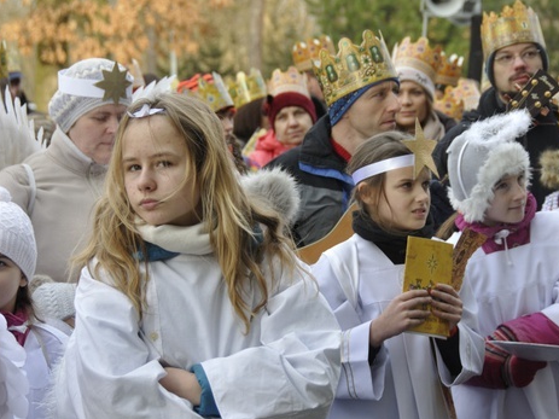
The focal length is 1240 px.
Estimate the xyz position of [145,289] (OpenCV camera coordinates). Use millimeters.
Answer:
(-378, 225, 3498)

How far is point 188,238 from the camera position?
3.52 m

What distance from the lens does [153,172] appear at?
3.60 metres

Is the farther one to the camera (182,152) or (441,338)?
(441,338)

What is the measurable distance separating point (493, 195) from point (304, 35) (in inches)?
1311

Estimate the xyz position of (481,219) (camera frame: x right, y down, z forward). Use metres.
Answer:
(0.81, 0.04, 4.96)

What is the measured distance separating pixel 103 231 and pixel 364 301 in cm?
133

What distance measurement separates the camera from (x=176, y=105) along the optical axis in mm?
3665

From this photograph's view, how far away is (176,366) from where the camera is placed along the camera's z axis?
3469 millimetres

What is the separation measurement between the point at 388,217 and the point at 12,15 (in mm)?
27734

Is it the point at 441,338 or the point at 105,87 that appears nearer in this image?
the point at 441,338

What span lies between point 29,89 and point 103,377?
33.9 metres

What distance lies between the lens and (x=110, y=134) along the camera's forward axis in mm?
5800

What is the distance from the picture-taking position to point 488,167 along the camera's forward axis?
16.0ft

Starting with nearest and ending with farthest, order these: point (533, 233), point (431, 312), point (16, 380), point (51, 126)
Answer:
1. point (16, 380)
2. point (431, 312)
3. point (533, 233)
4. point (51, 126)

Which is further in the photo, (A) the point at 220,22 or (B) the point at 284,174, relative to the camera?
(A) the point at 220,22

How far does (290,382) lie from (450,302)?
112 cm

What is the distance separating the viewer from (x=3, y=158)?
609cm

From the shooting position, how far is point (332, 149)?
5.89 metres

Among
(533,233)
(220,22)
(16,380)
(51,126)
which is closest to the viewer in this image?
(16,380)

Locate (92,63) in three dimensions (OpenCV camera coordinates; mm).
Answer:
(-900, -703, 5967)

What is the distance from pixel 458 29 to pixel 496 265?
58.8ft

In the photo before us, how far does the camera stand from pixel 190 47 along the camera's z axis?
20764 millimetres
